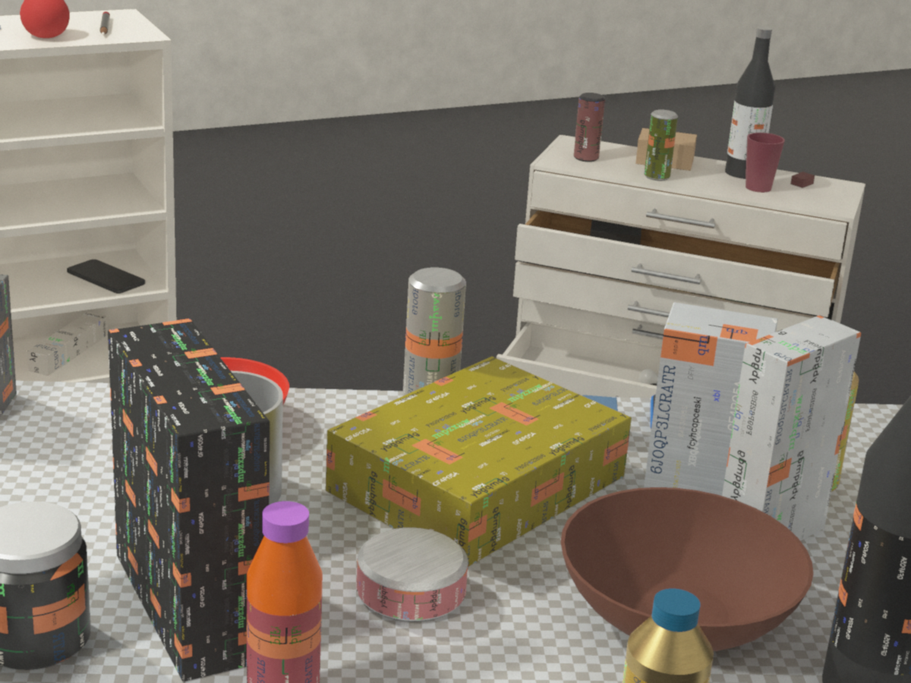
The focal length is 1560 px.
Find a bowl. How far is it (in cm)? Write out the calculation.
Position in the image: (688, 556)
Edge pixels: (561, 544), (808, 589)
Span in pixels = √((808 − 561)² + (589 − 544)²) = 251 px
Physical span ≈ 18.7 cm
Depth = focal length × physical span ÷ span in pixels = 1560 × 18.7 ÷ 251 = 116.2 cm
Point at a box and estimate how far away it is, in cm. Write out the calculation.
Position in the image: (477, 455)
Edge pixels: (365, 512), (604, 405)
Span in pixels = √((604 − 365)² + (512 − 405)²) = 262 px
Physical span ≈ 23.6 cm
Depth = focal length × physical span ÷ span in pixels = 1560 × 23.6 ÷ 262 = 140.5 cm
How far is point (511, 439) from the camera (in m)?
1.316
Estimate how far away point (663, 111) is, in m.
3.099
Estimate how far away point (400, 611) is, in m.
1.168
